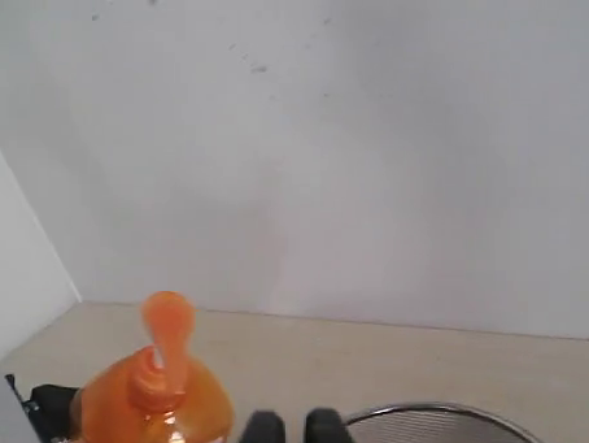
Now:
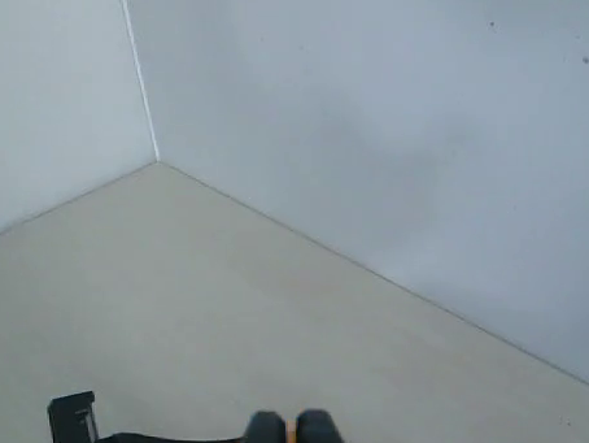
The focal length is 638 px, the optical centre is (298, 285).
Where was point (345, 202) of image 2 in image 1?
[227, 263]
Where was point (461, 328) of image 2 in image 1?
[345, 329]
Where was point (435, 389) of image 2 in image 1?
[332, 375]
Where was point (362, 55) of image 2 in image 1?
[197, 144]
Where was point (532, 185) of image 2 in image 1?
[341, 192]
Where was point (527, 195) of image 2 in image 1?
[341, 201]
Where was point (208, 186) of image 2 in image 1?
[122, 300]
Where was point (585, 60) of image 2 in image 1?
[332, 92]
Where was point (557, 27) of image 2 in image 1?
[306, 77]
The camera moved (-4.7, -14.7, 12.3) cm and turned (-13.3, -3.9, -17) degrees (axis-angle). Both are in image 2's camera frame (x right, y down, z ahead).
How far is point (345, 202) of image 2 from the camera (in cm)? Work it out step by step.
Match in image 1: (227, 263)
Lens distortion: small
Corrected for the turn = (227, 263) rotated by (13.3, 3.9, 17) degrees = (301, 99)
Parallax in y = 99 - 202 = -103 px
Pixels from centre = 99 - 285 = -186 px
Depth = (focal length * move down - pixels from centre * move ahead) / parallax = (638 * (-14.7) - (-186) * 12.3) / (-103) = (-9378.6 - (-2287.8)) / (-103) = -7090.8 / (-103) = 68.8 cm
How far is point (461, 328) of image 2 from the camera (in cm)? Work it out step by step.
Match in image 1: (345, 329)
Lens distortion: small
Corrected for the turn = (345, 329) rotated by (13.3, 3.9, 17) degrees = (396, 200)
Parallax in y = 200 - 328 = -128 px
Pixels from centre = 200 - 285 = -85 px
Depth = (focal length * move down - pixels from centre * move ahead) / parallax = (638 * (-14.7) - (-85) * 12.3) / (-128) = (-9378.6 - (-1045.5)) / (-128) = -8333.1 / (-128) = 65.1 cm
